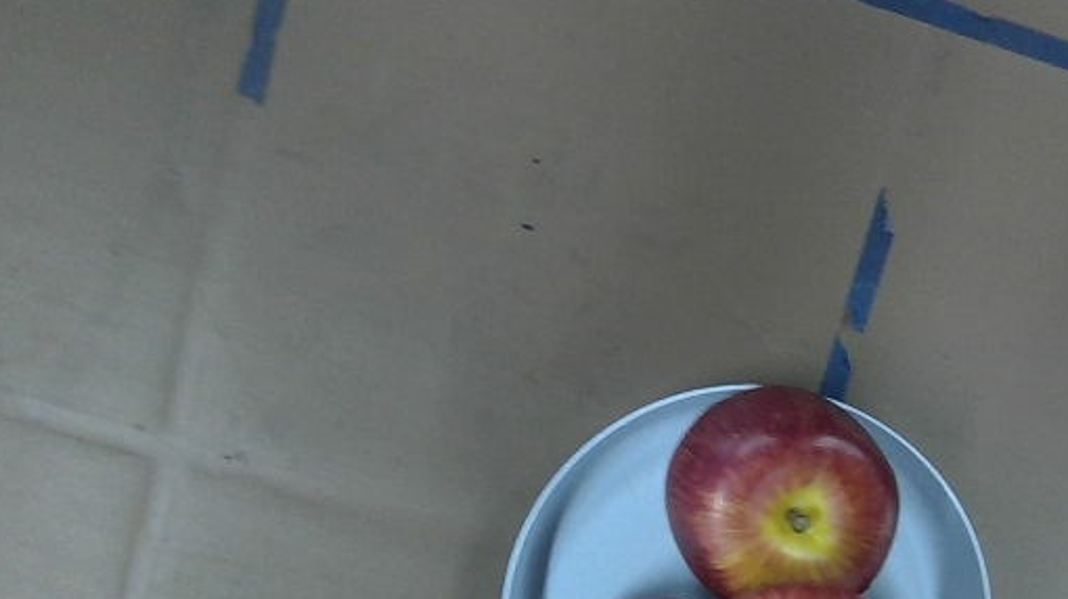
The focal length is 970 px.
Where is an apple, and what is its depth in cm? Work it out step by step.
Pixel: (780, 484)
Opposite edges: (666, 497), (896, 482)
Size in pixels = √((896 − 666)² + (497 − 482)²) = 230 px
Actual size ≈ 7.4 cm
Distance = focal length × actual size / size in pixels = 970 × 7.4 / 230 = 31.2 cm
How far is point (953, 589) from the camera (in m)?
0.370
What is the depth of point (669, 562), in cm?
36.9
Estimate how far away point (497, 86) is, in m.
0.353
